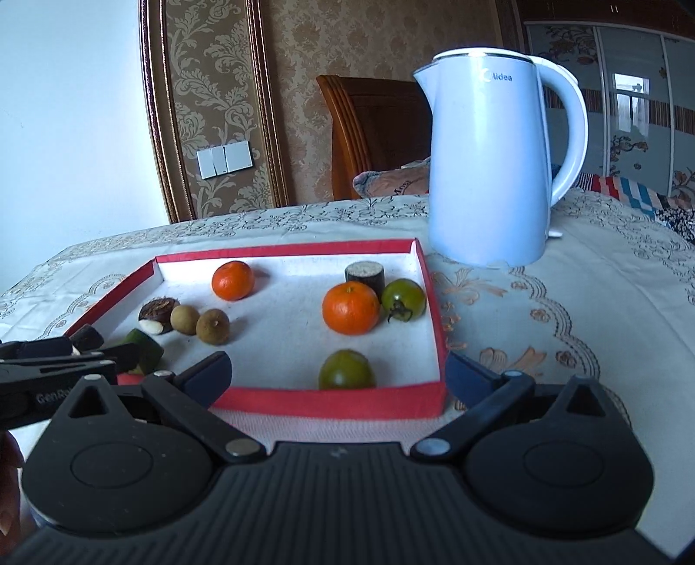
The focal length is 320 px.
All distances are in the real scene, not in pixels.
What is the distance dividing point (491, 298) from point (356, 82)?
1.210 m

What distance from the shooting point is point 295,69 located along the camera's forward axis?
1036 millimetres

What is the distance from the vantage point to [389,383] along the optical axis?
198mm

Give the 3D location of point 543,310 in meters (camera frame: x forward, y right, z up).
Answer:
(0.237, 0.177, -0.031)

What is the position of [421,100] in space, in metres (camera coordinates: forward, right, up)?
(1.378, 0.411, 0.848)

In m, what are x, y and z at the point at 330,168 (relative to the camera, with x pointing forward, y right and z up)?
(1.266, -0.026, 0.429)

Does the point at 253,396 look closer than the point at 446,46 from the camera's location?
Yes

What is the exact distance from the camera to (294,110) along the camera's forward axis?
3.583 ft

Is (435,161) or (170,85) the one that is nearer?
(435,161)

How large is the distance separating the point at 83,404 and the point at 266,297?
252mm

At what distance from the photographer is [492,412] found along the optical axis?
0.066 m

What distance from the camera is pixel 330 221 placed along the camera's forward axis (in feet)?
1.643

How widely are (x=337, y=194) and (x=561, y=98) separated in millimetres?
1031

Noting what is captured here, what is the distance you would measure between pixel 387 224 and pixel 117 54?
0.948 metres

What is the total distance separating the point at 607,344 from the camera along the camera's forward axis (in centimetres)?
18.3

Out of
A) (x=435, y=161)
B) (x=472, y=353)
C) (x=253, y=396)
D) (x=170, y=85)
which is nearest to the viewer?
(x=253, y=396)

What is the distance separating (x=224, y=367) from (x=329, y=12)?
1453 mm

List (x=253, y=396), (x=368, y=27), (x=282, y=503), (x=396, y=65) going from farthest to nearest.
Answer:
(x=396, y=65)
(x=368, y=27)
(x=253, y=396)
(x=282, y=503)

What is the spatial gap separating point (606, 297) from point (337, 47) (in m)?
1.333

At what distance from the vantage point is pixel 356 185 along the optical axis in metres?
1.143

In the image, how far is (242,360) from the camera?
0.233 meters

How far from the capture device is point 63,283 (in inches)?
17.15

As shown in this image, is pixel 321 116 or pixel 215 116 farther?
pixel 321 116
